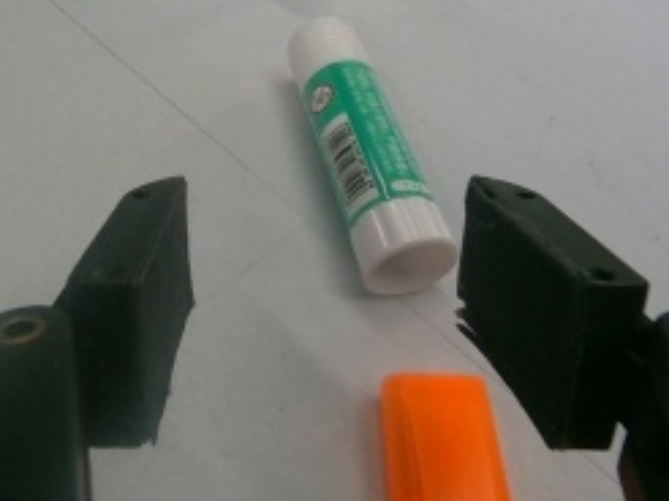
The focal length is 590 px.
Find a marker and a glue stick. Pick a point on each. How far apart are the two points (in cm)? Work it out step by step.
Marker: pixel (444, 442), depth ≈ 12.3 cm
Glue stick: pixel (360, 142), depth ≈ 16.6 cm
Difference across the image ≈ 6.7 cm
Depth difference = 16.6 − 12.3 = 4.3 cm
Total distance = √(difference across the image² + depth difference²) = √(6.7² + 4.3²) = 8.0 cm
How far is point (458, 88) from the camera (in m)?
0.22
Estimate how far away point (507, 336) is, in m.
0.09
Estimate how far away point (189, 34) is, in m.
0.24
